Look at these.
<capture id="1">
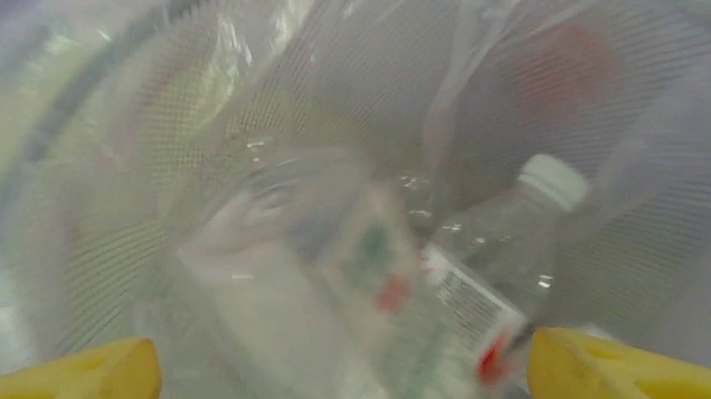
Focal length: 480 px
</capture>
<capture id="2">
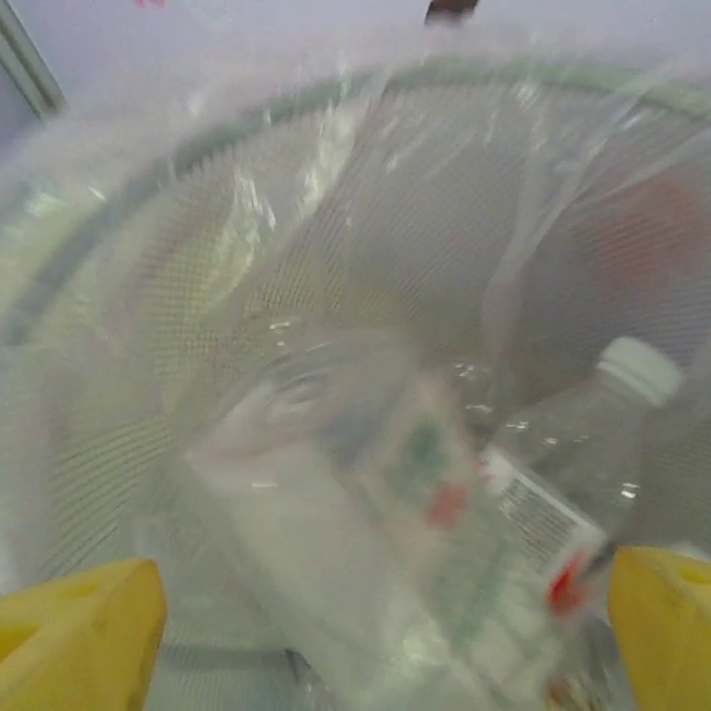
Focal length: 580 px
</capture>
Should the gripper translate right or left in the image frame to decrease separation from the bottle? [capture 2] right
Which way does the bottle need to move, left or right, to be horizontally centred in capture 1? left
